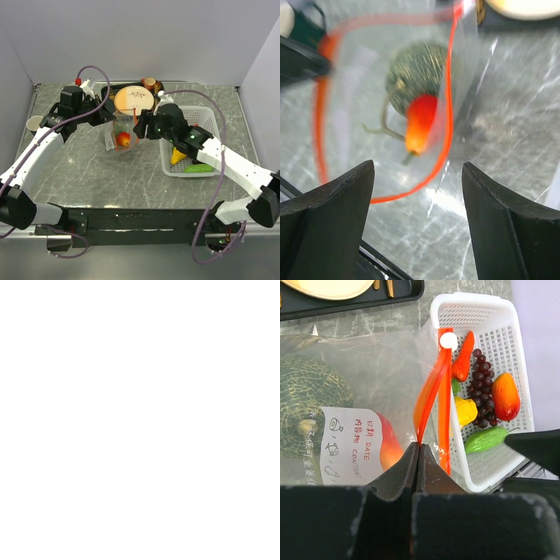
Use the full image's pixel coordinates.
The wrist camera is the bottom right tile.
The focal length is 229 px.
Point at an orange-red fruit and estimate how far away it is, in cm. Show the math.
Position in the image: (505, 396)
Edge pixels: (502, 374), (509, 420)
Size in pixels = √((509 - 502)² + (420 - 374)²) = 47 px
Real size ≈ 10.8 cm
Depth = focal length · real size / size in pixels = 229 · 10.8 / 47 = 52.6 cm
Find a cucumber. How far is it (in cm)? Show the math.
Position in the image: (486, 438)
Edge pixels: (482, 430), (489, 449)
Size in pixels = √((489 - 482)² + (449 - 430)²) = 20 px
Real size ≈ 4.6 cm
Depth = focal length · real size / size in pixels = 229 · 4.6 / 20 = 52.7 cm
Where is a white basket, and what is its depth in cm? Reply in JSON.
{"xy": [478, 312], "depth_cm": 46.4}
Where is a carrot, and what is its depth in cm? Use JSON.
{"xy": [464, 356], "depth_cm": 49.8}
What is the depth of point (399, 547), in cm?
6.8
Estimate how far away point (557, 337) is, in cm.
67.6
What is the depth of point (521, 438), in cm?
24.1
